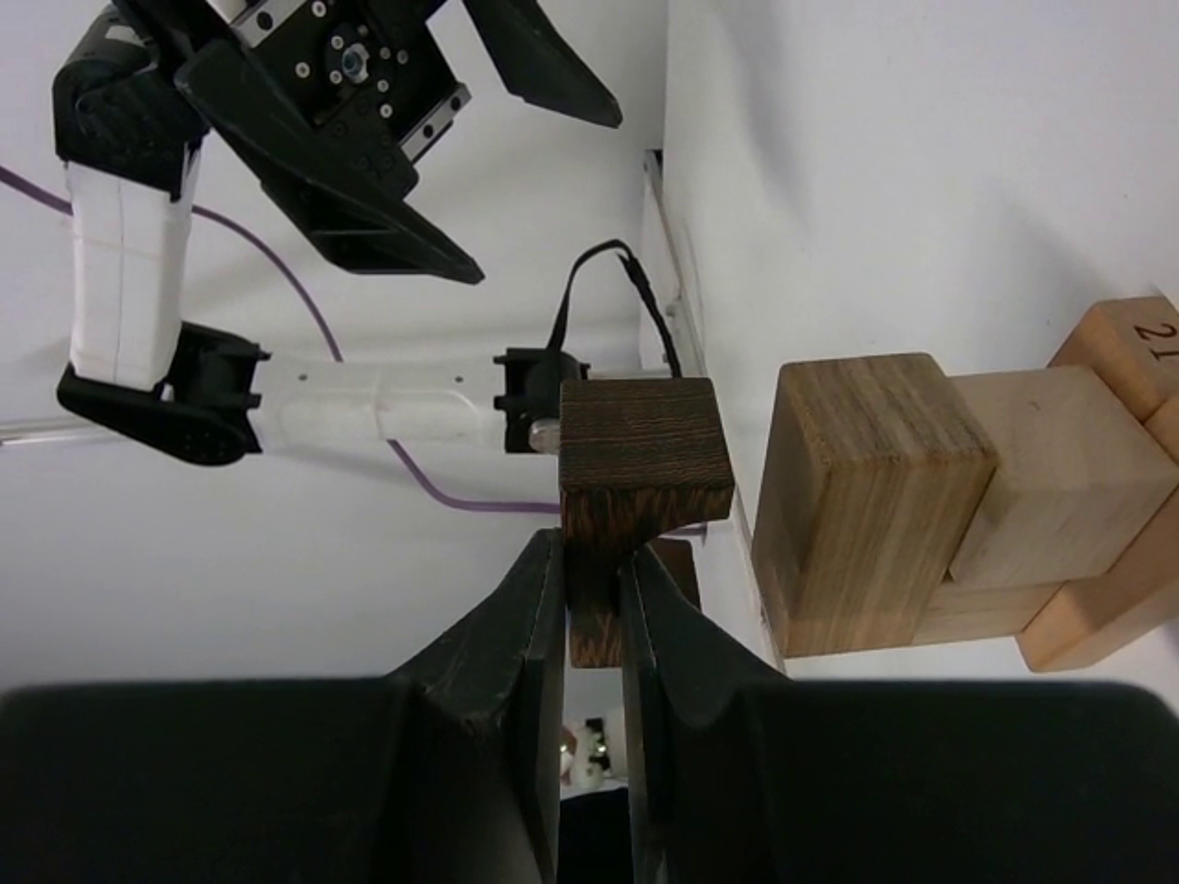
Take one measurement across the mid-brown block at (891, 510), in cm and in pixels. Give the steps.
True size: about 4.0 cm
Edges: (761, 490), (967, 522)
Size in pixels = sqrt((967 - 761)^2 + (522 - 490)^2) = 208 px
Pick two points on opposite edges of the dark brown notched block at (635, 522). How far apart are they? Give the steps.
True size: about 2.6 cm
Edges: (562, 525), (715, 520)
Size in pixels = sqrt((715 - 562)^2 + (525 - 520)^2) = 153 px
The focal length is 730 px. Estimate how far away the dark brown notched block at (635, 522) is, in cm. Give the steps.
Distance from the camera = focal length * true size / size in pixels = 730 * 2.6 / 153 = 12.4 cm
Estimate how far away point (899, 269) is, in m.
0.239
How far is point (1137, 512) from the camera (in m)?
0.122
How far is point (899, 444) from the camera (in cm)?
11.8
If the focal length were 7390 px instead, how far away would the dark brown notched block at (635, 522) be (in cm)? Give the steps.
Distance from the camera = focal length * true size / size in pixels = 7390 * 2.6 / 153 = 125.6 cm
